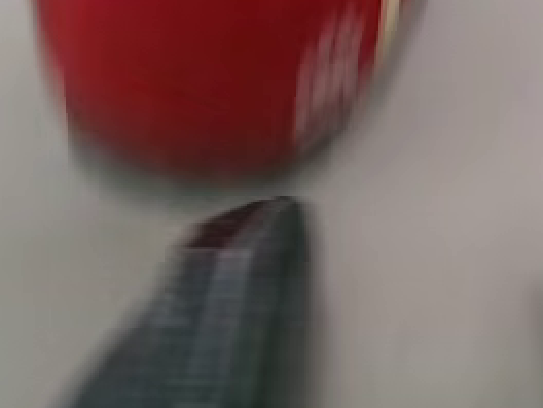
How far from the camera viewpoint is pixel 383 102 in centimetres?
13.5

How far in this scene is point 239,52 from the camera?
0.11 metres

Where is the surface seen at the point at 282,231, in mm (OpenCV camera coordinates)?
(1, 3, 83)

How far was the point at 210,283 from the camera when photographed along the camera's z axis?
0.236 feet

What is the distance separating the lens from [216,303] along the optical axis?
6.9 centimetres

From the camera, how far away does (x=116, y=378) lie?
0.07 m

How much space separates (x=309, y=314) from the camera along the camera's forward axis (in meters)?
0.10

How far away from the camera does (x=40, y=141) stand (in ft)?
0.44

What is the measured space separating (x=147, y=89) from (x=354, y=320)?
43mm

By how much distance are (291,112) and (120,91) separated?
0.02 meters

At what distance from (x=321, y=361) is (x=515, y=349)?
0.077 feet

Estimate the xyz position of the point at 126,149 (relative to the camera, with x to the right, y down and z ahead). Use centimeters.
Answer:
(-2.1, -0.8, 12.5)

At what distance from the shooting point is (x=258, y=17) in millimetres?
109

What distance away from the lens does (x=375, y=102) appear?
5.34 inches

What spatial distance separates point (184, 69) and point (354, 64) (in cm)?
2.5

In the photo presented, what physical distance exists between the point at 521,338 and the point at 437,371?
0.01m

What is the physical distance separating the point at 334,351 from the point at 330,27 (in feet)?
0.14

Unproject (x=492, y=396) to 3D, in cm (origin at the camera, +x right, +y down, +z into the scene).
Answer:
(2.6, 2.2, 9.2)
